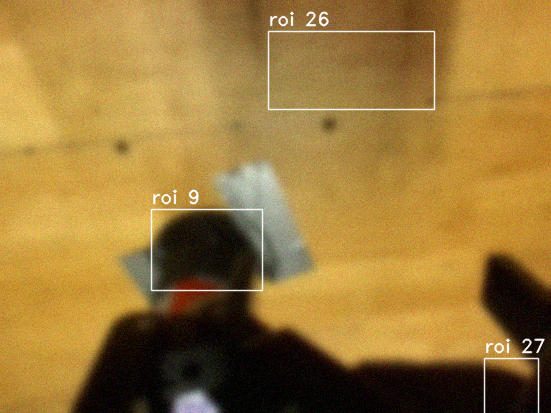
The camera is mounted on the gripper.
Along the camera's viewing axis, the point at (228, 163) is 34.1 cm out.
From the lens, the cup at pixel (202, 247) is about 34.3 cm away.
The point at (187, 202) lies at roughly 36.1 cm from the camera.
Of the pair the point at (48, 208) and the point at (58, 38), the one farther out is the point at (48, 208).
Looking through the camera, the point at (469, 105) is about 31.6 cm away.
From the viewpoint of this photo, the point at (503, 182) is 35.5 cm away.
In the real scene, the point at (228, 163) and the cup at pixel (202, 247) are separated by 7.1 cm, point to point.
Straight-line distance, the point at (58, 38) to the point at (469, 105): 29.6 cm.
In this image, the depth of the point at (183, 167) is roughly 34.2 cm.
